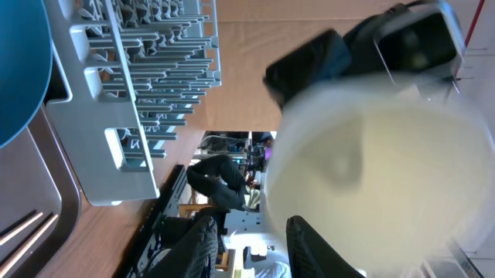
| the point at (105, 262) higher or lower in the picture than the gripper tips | lower |
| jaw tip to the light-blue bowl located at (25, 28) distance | 10.3 inches |
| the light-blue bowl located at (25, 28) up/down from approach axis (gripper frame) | 2.5 inches up |
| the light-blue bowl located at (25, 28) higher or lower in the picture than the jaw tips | higher |
